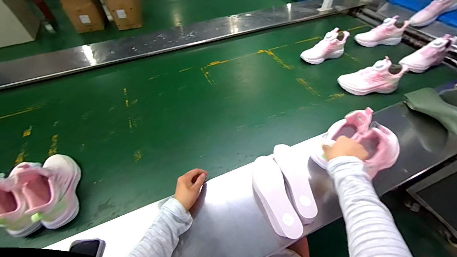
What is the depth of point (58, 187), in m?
0.500
